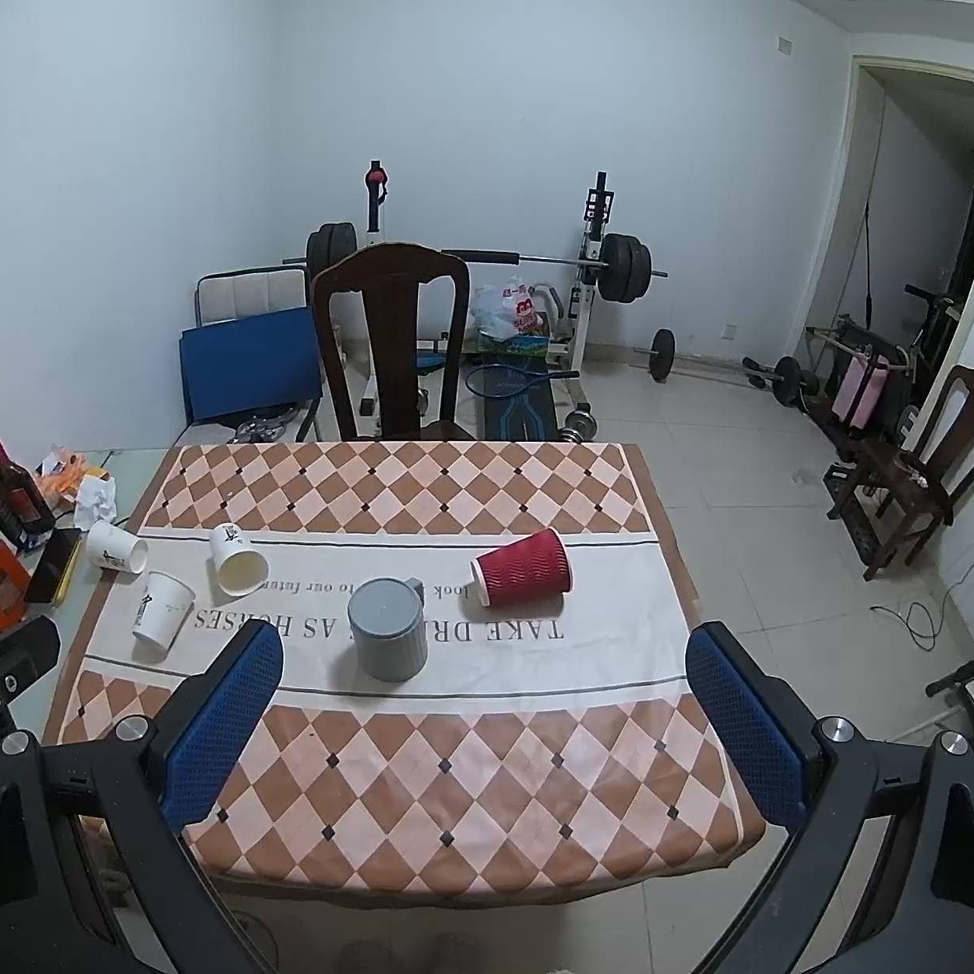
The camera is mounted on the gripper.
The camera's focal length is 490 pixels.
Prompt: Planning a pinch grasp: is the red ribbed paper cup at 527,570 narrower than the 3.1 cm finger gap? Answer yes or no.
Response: no

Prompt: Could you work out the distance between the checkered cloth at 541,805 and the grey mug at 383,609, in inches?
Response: about 10.5 in

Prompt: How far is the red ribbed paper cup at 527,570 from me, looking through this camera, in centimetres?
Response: about 57.4 cm

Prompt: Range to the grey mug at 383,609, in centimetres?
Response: about 48.3 cm

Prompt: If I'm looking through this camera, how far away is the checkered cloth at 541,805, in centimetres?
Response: about 42.0 cm

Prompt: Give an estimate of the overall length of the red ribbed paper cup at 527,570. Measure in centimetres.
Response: about 11.3 cm

